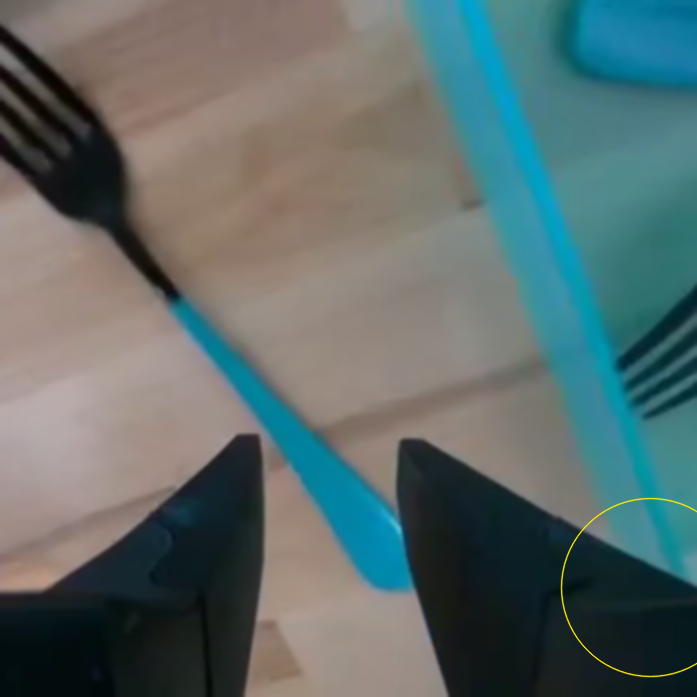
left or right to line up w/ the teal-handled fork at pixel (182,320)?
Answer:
left
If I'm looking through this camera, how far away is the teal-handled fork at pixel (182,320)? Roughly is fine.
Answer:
15cm
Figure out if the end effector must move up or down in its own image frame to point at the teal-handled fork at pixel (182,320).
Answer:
up
